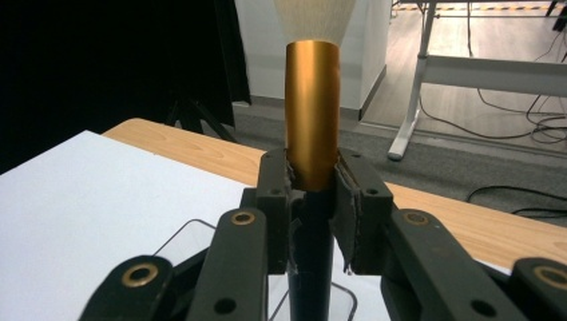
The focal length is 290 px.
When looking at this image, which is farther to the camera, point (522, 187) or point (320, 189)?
point (522, 187)

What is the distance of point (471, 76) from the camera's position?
1.458 m

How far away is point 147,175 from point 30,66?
29.92 inches

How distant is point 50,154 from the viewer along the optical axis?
49.3 centimetres

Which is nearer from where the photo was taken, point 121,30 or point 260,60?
point 121,30

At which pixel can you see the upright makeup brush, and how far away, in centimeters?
(312, 114), 9.3 centimeters

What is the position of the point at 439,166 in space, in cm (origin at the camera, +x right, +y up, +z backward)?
(77.7, -2.7, -143.1)

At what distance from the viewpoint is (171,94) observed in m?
1.425

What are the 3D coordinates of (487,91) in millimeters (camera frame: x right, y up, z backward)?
(1451, 492, -2036)

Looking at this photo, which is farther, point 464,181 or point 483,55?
point 483,55

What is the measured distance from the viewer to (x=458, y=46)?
8.993 ft

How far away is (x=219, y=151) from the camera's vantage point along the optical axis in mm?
503

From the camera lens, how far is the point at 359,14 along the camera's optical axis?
5.033ft

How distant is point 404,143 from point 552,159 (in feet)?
2.287

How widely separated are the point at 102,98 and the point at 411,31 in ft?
11.244

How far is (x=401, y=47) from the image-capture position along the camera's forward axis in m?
2.966

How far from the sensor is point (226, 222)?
71 millimetres

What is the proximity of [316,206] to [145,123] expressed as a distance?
1.948 feet
